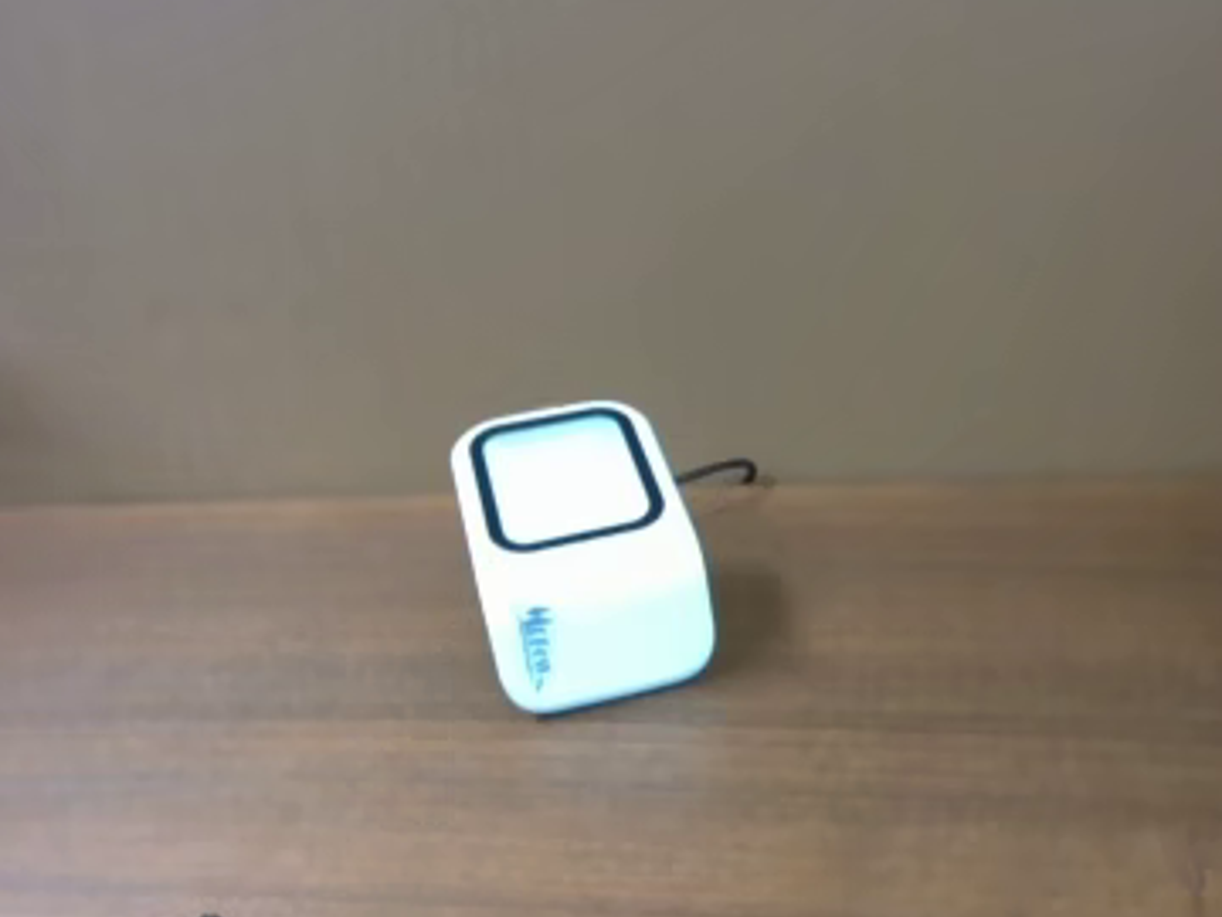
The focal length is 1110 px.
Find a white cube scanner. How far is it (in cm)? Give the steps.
Position in the image: (588, 562)
Opposite edges: (478, 575), (693, 529)
Size in the image = √((693 - 478)² + (575 - 529)²) = 220 px
True size ≈ 8.6 cm
Depth = focal length · true size / size in the image = 1110 · 8.6 / 220 = 43.4 cm
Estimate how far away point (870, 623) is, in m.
0.49
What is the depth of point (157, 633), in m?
0.54
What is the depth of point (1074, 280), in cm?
55.5
